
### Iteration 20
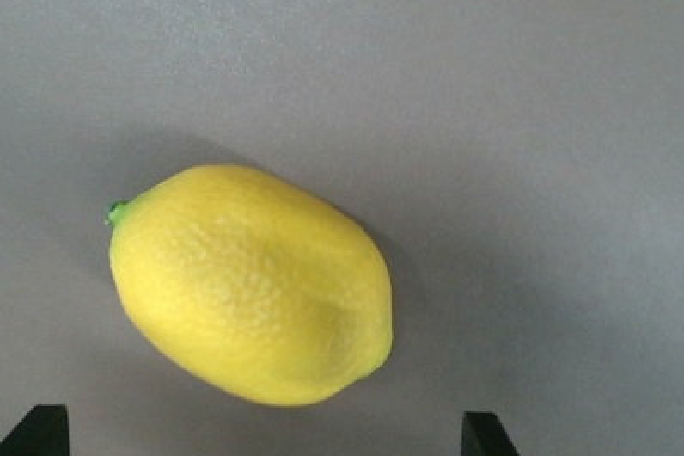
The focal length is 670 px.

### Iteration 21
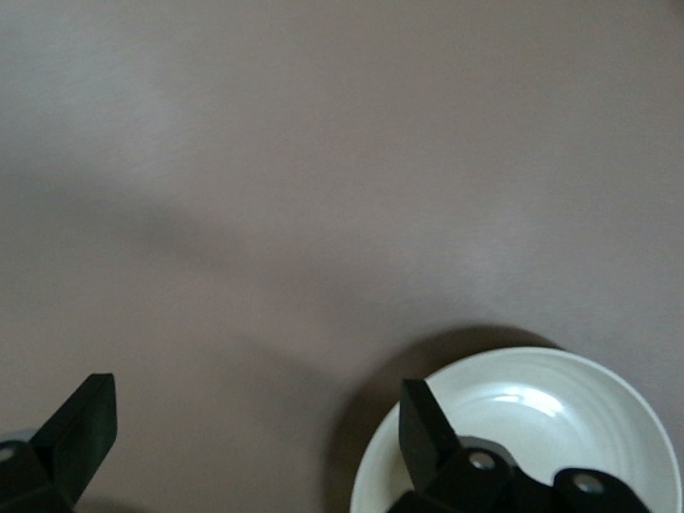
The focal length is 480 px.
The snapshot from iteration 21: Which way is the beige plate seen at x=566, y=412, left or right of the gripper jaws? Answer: right
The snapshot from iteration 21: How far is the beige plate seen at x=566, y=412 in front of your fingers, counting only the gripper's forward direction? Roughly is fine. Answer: approximately 13 centimetres
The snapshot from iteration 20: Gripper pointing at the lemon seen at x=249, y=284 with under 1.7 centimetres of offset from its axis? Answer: no
